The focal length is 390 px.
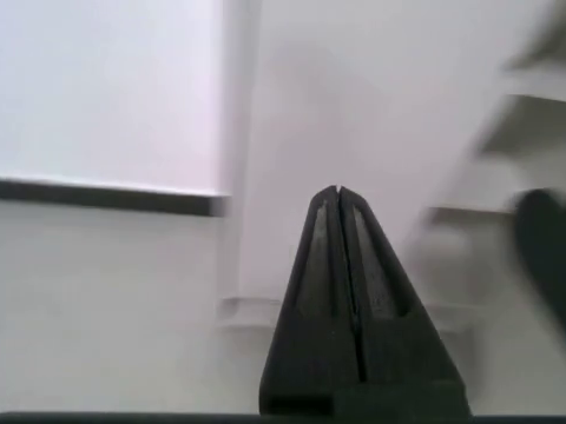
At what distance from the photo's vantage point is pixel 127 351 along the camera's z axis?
68.0 cm

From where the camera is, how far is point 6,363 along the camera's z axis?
0.653 m

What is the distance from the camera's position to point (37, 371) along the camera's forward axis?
652 millimetres

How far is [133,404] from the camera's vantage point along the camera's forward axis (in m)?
0.633

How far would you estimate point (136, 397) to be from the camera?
64.8 cm
